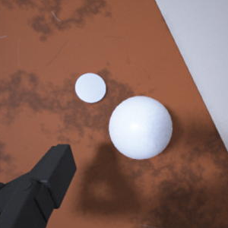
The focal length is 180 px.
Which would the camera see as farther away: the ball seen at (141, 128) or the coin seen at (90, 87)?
the coin
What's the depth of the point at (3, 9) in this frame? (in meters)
0.140 meters
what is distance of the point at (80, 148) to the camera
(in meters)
0.139 meters
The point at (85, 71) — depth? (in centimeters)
14.2 centimeters
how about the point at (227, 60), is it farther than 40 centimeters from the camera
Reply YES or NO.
YES
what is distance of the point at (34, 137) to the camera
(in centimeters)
13.7 centimeters
